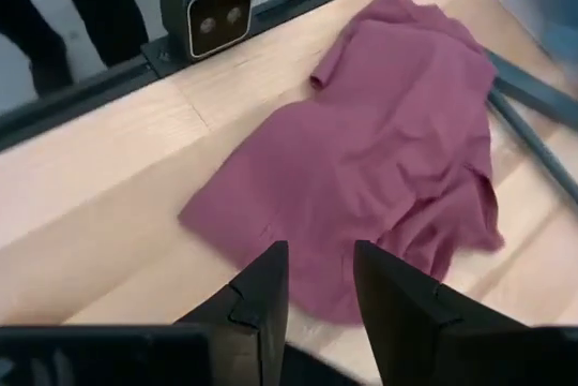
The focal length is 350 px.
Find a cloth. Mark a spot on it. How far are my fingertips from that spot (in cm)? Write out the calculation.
Where the fingertips would meet: pixel (320, 254), depth ≈ 10.9 cm
Cloth: pixel (362, 166), depth ≈ 20.4 cm
Forward = object depth - fingertip depth = 20.4 - 10.9 = 9.5 cm
Right of the fingertips ≈ 3.4 cm
Down from the fingertips ≈ -3.5 cm
Total distance = sqrt(forward^2 + right^2 + down^2) = sqrt(9.5^2 + 3.4^2 + (-3.5)^2) = 10.7 cm
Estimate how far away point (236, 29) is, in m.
0.211
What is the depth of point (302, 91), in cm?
23.5
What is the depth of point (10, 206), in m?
0.173
